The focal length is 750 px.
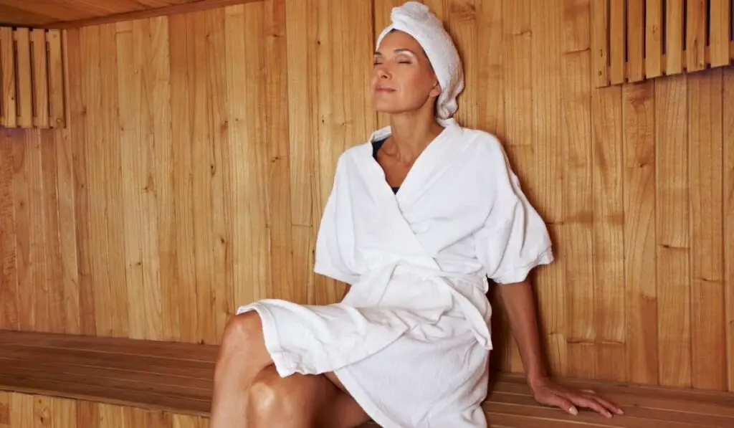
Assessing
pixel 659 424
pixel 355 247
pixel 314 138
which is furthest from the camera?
pixel 314 138

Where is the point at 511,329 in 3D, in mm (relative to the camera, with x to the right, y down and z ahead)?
(423, 338, 2201)

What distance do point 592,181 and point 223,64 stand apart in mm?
1322

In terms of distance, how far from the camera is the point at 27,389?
2.21 m

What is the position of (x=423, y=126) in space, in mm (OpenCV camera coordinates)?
(158, -242, 2080)

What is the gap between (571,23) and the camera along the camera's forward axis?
7.03ft

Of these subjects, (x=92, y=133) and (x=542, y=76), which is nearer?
(x=542, y=76)

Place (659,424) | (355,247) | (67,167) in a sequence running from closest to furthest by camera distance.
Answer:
(659,424) → (355,247) → (67,167)

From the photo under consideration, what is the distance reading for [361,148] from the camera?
2150 millimetres

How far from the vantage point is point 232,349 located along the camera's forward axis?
1.63m

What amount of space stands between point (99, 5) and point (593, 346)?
2.03m

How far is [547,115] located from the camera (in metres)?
2.18

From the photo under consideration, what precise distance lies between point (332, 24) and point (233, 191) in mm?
677

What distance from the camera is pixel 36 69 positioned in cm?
287

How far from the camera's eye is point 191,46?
106 inches

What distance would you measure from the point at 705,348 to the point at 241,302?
4.94 feet

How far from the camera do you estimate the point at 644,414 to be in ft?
6.01

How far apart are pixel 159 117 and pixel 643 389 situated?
1.87 metres

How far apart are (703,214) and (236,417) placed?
1323 mm

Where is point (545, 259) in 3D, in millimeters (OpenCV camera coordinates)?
(482, 122, 2031)

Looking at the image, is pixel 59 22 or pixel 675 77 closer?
pixel 675 77

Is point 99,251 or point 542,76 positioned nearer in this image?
point 542,76

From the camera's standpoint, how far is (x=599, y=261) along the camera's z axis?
2.14m
